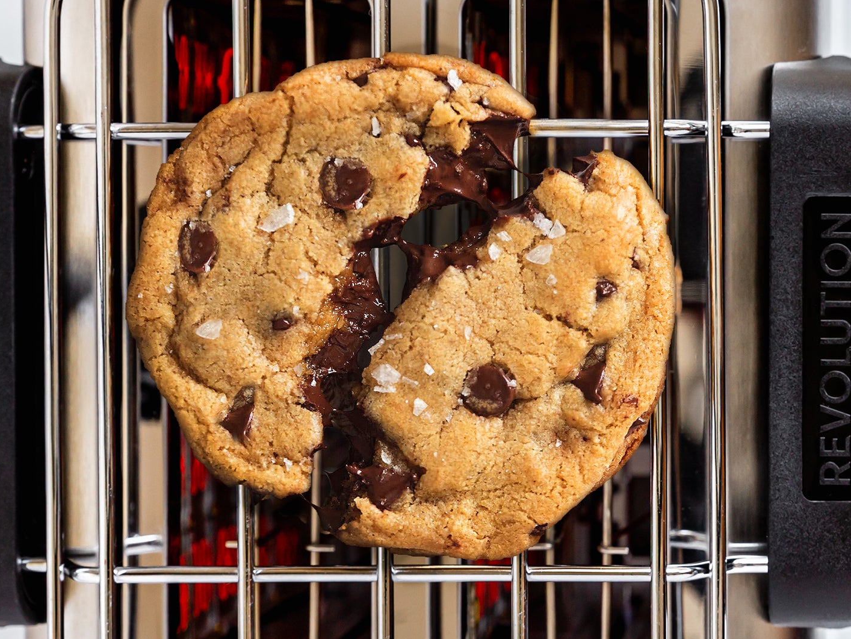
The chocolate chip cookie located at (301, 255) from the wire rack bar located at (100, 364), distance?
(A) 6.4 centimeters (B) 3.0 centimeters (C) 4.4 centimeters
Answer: C
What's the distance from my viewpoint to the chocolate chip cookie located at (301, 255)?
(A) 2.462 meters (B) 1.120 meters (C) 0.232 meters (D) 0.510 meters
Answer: C
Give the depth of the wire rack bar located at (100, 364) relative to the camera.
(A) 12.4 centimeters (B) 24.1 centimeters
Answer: B
